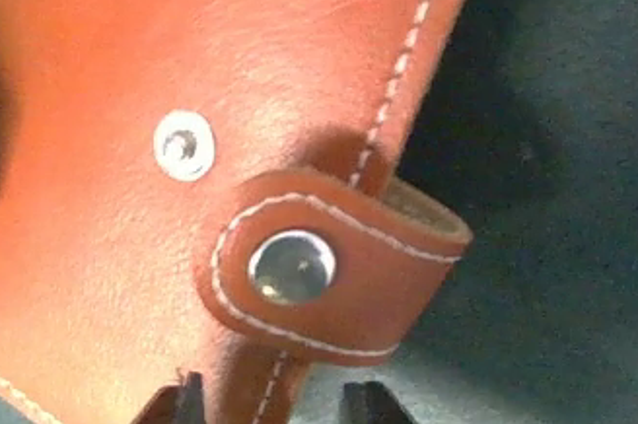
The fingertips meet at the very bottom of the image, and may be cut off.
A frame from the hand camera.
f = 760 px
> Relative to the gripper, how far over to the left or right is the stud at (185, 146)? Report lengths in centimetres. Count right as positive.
-1.1
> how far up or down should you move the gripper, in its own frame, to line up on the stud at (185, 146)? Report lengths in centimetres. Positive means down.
-3.1
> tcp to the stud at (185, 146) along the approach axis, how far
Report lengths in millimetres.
15
